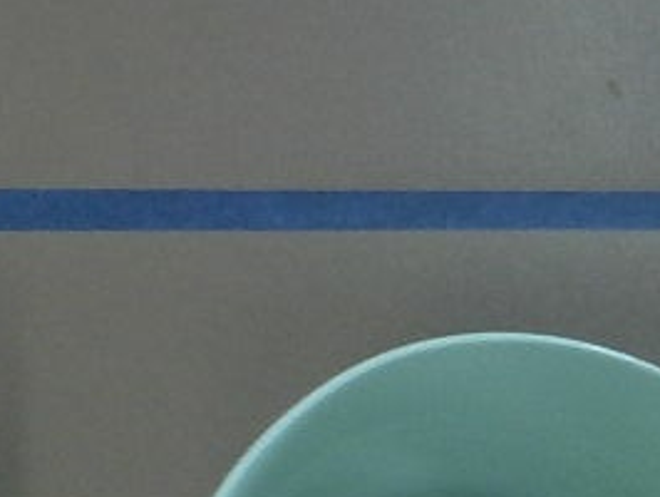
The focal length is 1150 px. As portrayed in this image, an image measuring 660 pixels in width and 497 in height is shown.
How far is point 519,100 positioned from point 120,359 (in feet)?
0.368

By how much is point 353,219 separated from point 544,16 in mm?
77

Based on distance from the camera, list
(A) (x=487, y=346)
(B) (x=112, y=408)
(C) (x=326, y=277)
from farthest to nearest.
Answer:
(C) (x=326, y=277), (B) (x=112, y=408), (A) (x=487, y=346)

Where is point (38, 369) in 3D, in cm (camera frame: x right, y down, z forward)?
(-5.7, 2.4, 22.3)

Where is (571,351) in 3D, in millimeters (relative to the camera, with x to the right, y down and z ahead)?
(40, 17, 202)

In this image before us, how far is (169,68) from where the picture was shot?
0.843 ft

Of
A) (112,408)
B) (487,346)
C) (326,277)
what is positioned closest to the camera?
(487,346)

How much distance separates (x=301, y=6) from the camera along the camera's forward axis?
27.2 centimetres

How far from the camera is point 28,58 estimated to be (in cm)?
25.0

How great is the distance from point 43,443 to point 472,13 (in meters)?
0.144

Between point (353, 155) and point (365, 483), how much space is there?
0.247 ft

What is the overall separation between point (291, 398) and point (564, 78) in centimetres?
10.5

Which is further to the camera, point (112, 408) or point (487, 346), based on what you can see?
point (112, 408)

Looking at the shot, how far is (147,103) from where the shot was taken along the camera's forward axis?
0.827ft

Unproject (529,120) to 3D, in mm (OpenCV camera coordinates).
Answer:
(46, -30, 272)

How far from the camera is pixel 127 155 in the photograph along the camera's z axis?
246mm

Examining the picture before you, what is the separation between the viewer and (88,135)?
0.246 m

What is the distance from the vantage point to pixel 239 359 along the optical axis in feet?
0.765

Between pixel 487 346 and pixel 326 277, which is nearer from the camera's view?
pixel 487 346

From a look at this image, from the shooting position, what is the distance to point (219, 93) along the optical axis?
10.11 inches

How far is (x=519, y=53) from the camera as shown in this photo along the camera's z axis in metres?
0.279

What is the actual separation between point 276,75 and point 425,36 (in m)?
0.039

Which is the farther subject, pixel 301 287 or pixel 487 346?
pixel 301 287
